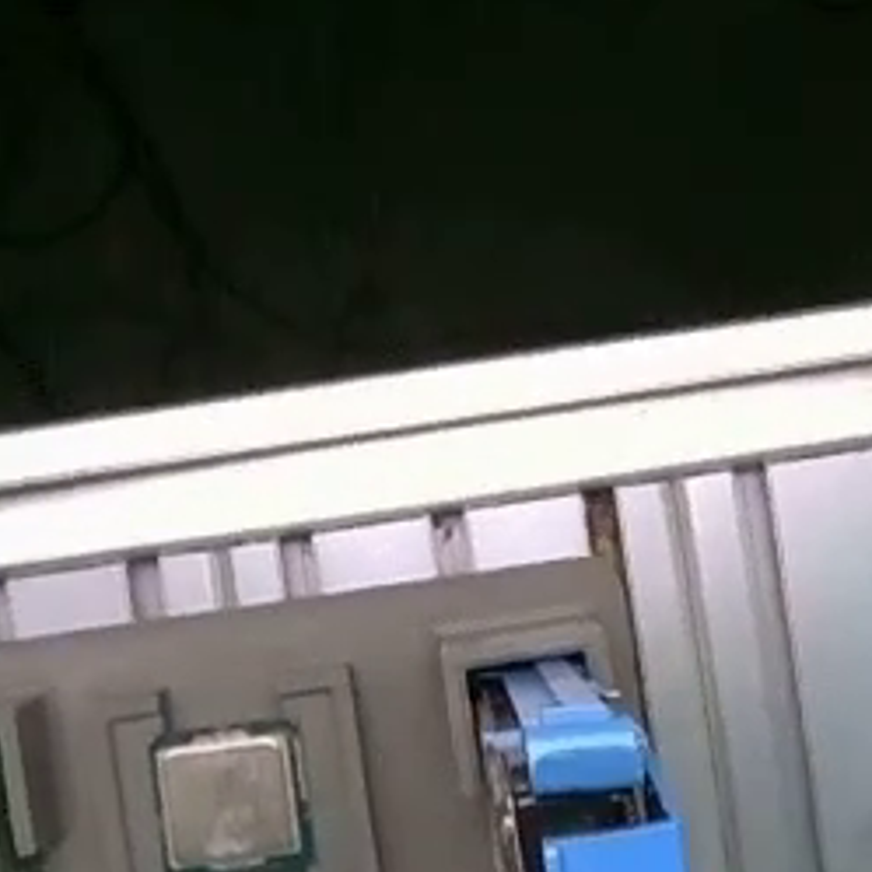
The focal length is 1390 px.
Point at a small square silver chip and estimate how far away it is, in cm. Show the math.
Position in the image: (229, 803)
Edges: (221, 729), (238, 868)
Span in the image = sqrt((238 - 221)^2 + (868 - 729)^2) = 140 px
Actual span ≈ 3.4 cm
Distance = focal length * actual span / span in the image = 1390 * 3.4 / 140 = 33.8 cm
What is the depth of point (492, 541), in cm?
36.0
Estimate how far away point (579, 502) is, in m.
0.362
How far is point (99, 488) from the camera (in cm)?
35.7
